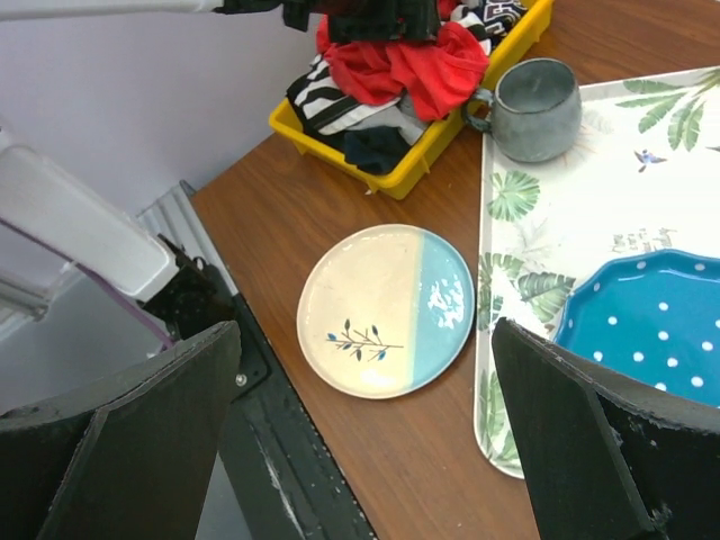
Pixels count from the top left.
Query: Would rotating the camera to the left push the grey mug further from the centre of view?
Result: yes
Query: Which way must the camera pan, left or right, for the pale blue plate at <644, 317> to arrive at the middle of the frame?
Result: right
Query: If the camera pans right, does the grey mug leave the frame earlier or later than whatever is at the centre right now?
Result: later
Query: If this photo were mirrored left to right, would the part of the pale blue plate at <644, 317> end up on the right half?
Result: no
